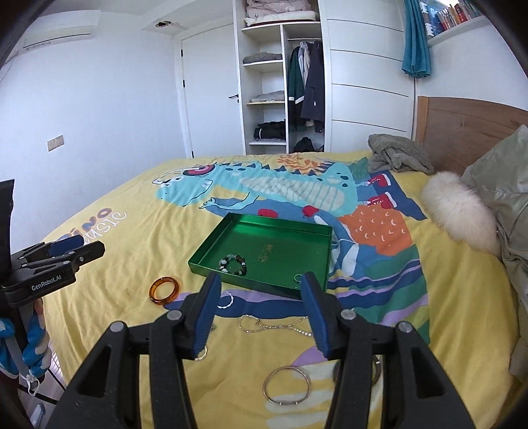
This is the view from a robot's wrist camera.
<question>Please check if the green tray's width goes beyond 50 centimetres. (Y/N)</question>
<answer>N</answer>
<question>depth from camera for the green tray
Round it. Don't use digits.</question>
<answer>Fifty centimetres</answer>
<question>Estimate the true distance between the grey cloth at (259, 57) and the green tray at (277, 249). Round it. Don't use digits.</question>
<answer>One hundred sixty-eight centimetres</answer>
